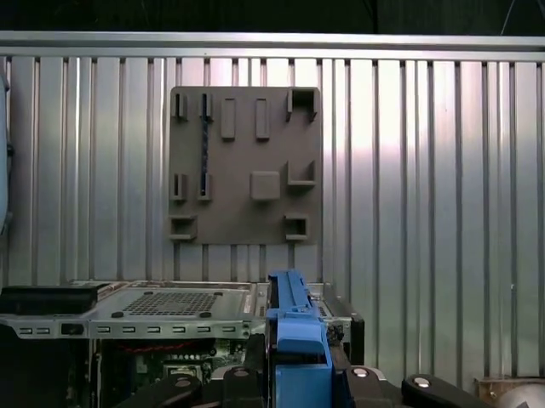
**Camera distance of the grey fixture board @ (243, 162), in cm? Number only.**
45.9

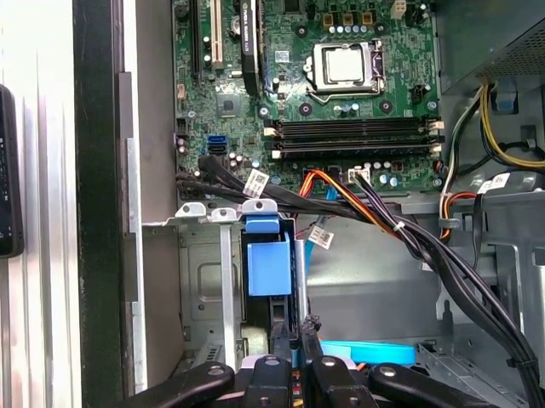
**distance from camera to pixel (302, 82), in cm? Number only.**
31.3

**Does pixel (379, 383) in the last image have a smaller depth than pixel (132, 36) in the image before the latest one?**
yep

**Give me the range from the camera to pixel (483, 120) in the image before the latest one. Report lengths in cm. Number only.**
47.7

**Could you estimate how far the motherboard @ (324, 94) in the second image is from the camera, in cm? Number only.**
31.2

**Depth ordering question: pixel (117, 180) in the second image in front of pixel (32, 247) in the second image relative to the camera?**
yep

